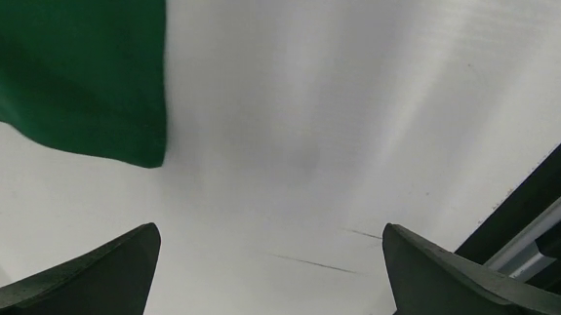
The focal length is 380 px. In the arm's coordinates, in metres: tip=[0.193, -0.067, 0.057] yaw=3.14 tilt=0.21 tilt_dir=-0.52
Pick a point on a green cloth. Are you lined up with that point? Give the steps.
Green cloth: at (61, 26)
Spot straight below the gripper: (287, 157)
Gap right in the image ≈ -0.090 m
Gap up in the image ≈ 0.059 m
Image right, in the arm's axes = (cos(yaw), sin(yaw)) = (cos(3.14), sin(3.14)) = (-1.000, 0.002)
Image up, in the arm's axes = (-sin(yaw), cos(yaw)) = (-0.002, -1.000)
Move = gap right × image right + gap up × image up = -0.090 × (-1.000, 0.002) + 0.059 × (-0.002, -1.000) = (0.090, -0.059) m
New position = tip + move = (0.193, -0.067) + (0.090, -0.059) = (0.283, -0.126) m
Length of the move = √(0.090² + (-0.059)²) = 0.108 m
Lined up (within 0.02 m)? 0.108 ≥ 0.02, so no
